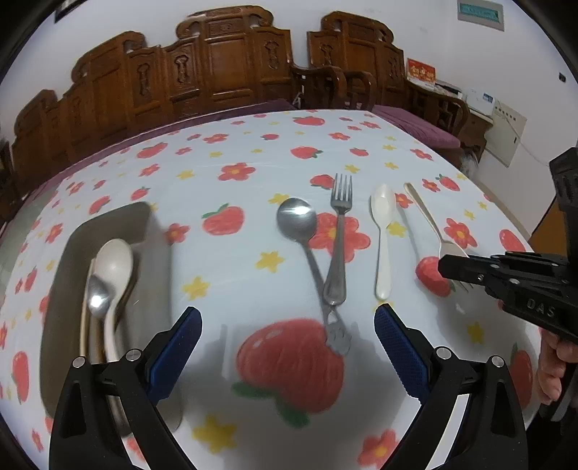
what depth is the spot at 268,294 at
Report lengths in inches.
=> I'd say 7.3 inches.
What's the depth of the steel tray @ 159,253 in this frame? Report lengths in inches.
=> It's roughly 7.0 inches from the lens.
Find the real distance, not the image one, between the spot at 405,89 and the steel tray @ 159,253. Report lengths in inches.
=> About 66.5 inches apart.
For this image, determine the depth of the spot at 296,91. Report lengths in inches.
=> The camera is 37.8 inches from the spot at 296,91.
